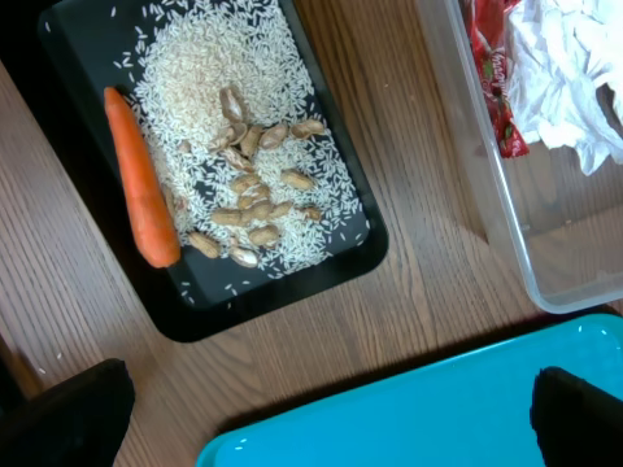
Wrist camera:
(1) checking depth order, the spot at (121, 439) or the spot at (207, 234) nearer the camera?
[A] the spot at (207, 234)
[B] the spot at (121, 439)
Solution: [B] the spot at (121, 439)
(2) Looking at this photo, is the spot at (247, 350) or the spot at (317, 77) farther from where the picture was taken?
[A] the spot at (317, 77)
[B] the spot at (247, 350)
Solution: [B] the spot at (247, 350)
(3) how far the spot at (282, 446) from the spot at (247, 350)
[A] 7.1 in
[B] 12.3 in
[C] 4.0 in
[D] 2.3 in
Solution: [C] 4.0 in
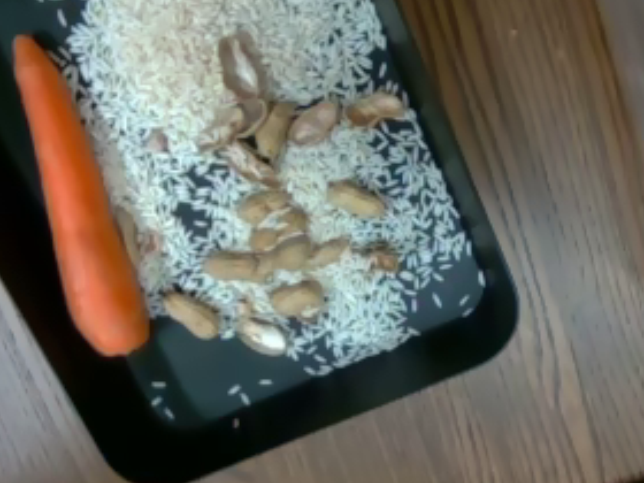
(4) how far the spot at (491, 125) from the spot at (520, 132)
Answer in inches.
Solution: 0.5 in.
